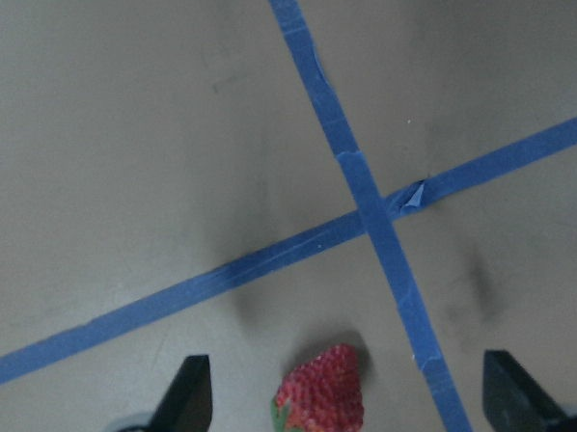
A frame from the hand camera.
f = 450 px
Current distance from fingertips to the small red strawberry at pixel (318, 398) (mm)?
16 mm
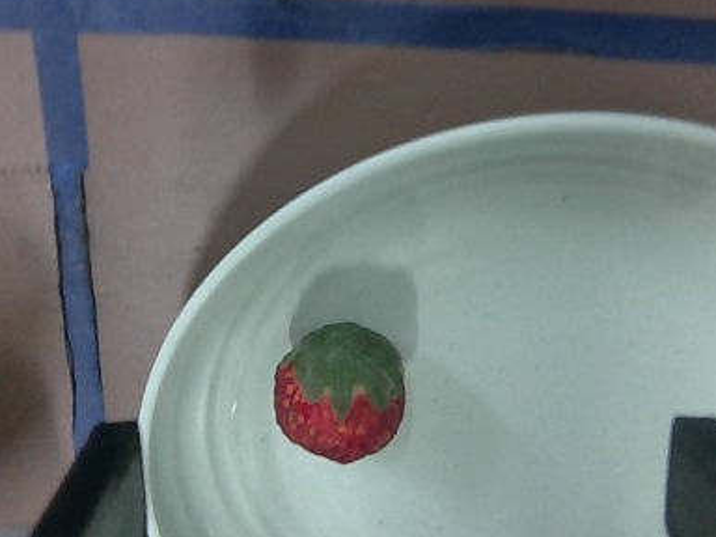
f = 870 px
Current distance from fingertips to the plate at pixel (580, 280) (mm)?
68 mm
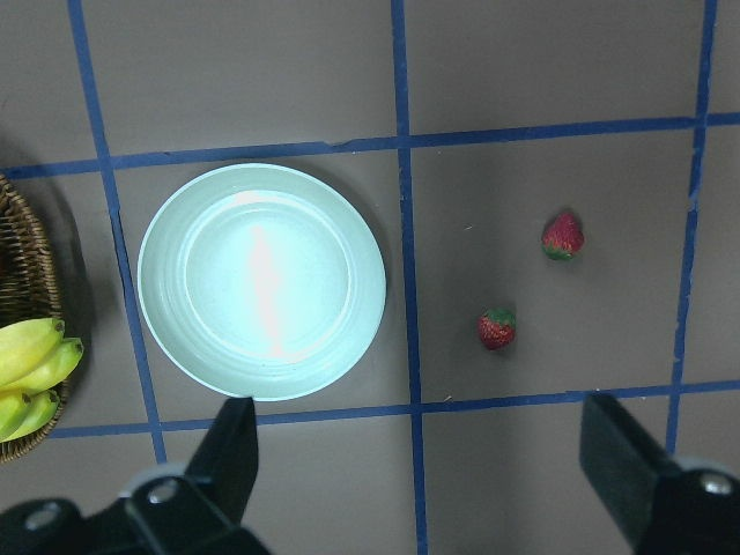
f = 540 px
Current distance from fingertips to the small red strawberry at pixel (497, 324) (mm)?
301 mm
